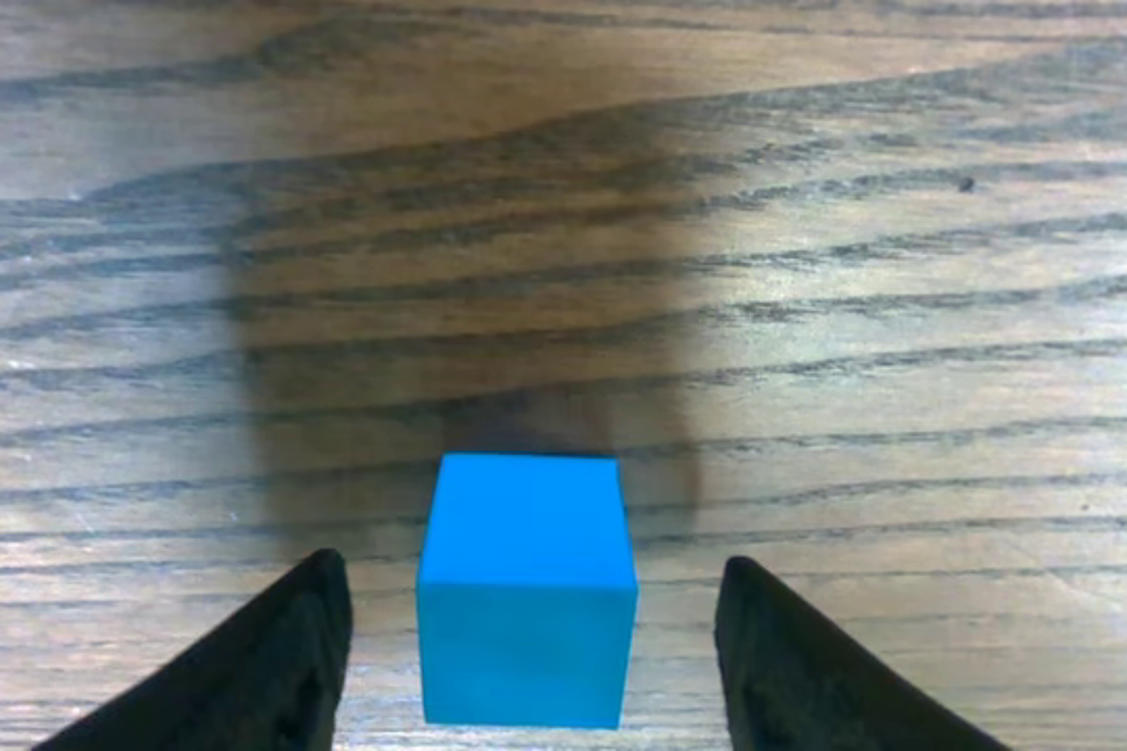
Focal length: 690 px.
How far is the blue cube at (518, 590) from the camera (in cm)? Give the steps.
Actual span ≈ 2.6 cm
Edge pixels: (416, 589), (639, 593)
Span in the image = √((639 − 416)² + (593 − 589)²) = 223 px
Distance from the camera = focal length × actual span / span in the image = 690 × 2.6 / 223 = 8.0 cm
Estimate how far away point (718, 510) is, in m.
0.105
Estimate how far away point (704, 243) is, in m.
0.087
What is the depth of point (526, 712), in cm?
8.4
